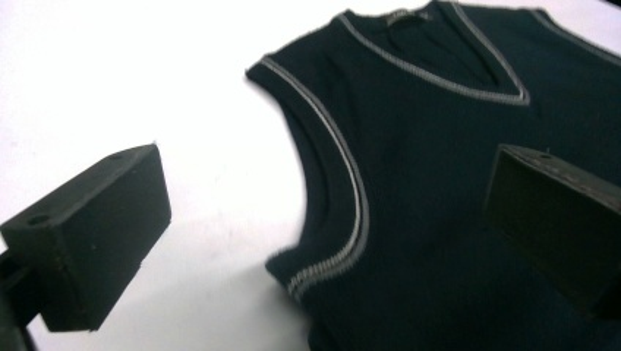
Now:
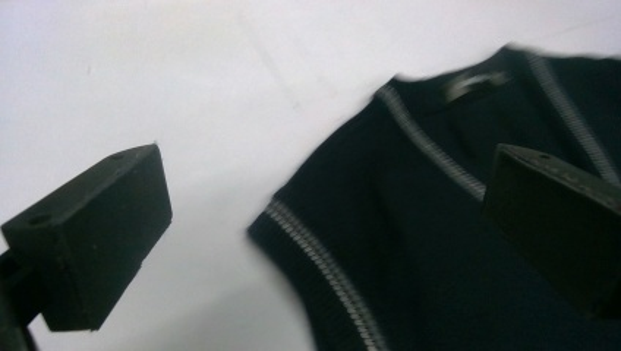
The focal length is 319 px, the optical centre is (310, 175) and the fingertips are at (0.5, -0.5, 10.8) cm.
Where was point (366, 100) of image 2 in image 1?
[328, 20]
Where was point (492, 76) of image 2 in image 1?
[420, 12]
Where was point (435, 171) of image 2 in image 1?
[385, 62]
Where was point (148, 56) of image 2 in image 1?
out of view
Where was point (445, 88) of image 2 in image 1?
[386, 17]
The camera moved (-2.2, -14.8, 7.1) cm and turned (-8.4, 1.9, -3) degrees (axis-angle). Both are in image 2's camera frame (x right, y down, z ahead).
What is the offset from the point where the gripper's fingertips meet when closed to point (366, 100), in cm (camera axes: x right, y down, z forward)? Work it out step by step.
Match in image 1: (328, 20)
Lens distortion: small
Without the rotation = (328, 20) rotated by (8.4, -1.9, 3) degrees = (329, -41)
Disparity in y = -41 - 100 = -141 px
Pixels from centre = -41 - 175 = -216 px
Depth = (focal length * move down - pixels from centre * move ahead) / disparity = (319 * (-14.8) - (-216) * 7.1) / (-141) = (-4721.2 - (-1533.6)) / (-141) = -3187.6 / (-141) = 22.6 cm
Right of the camera = (x - centre x) * depth / focal length = (366 - 310) * 22.6 / 319 = 4.0 cm
Down from the camera = (y - centre y) * depth / focal length = (100 - 175) * 22.6 / 319 = -5.3 cm
From the fingertips = (right, down, depth) - fingertips = (4.0, -5.3, 22.6) - (0.5, -0.5, 10.8) = (3.5, -4.8, 11.8) cm
If I closed now, would that point be between the fingertips? no
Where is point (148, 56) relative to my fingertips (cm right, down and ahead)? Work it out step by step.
Match in image 1: out of view, so can't triangulate
Estimated depth ~ 20.4 cm
Right of the camera ~ -10.5 cm
Down from the camera ~ -7.7 cm
From the fingertips = (right, down, depth) - fingertips = (-10.5, -7.7, 20.4) - (0.5, -0.5, 10.8) = (-11.0, -7.2, 9.6) cm
If I closed now, would that point be between the fingertips? no
